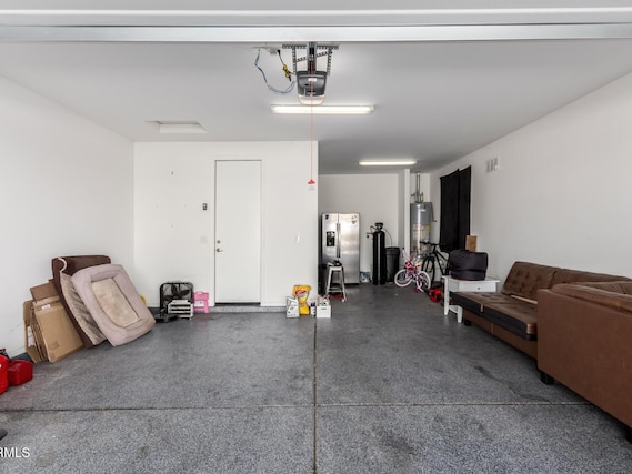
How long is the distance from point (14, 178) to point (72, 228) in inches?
34.2

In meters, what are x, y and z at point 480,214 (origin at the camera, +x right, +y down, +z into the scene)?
(2.89, -0.39, 5.55)

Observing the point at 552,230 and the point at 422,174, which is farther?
the point at 422,174

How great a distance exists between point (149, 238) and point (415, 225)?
573cm

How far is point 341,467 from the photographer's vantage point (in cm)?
174

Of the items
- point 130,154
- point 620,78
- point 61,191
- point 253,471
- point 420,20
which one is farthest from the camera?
point 130,154

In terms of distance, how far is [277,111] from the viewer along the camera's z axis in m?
3.61

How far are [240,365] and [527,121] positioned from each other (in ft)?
15.1

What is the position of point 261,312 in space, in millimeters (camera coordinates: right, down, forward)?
(-885, 1217, 4943)

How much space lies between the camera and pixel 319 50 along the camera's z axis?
2373mm

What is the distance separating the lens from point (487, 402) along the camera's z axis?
2403 mm

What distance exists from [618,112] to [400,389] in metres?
3.26

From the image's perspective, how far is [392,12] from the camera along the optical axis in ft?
6.56

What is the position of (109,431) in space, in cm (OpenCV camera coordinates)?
(-138, 130, 201)

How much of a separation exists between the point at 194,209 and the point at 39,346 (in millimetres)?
2611

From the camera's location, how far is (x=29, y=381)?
267cm

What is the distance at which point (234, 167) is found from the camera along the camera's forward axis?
505 centimetres

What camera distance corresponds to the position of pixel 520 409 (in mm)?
2325

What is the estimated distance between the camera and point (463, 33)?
6.74 ft

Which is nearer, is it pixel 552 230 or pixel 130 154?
pixel 552 230

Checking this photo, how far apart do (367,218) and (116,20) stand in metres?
6.64

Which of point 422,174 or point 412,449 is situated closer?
point 412,449

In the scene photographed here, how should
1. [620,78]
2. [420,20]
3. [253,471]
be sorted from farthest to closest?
[620,78]
[420,20]
[253,471]
